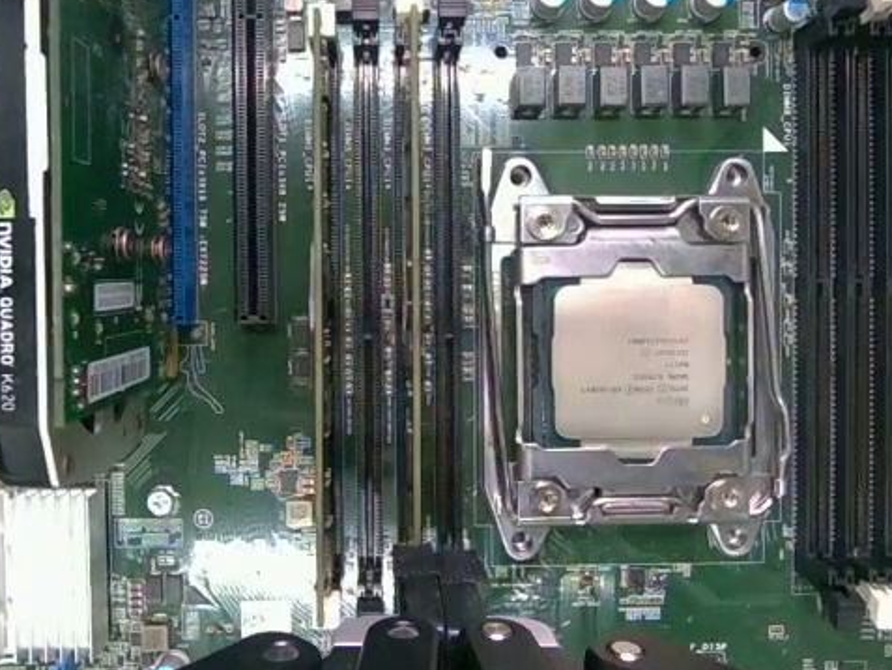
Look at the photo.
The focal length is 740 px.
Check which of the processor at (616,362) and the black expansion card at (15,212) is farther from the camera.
The processor
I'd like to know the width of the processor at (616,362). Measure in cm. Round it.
Around 4 cm
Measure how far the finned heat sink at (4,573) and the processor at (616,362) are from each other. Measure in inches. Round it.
Around 6 in
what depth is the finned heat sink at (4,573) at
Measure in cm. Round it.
Around 18 cm
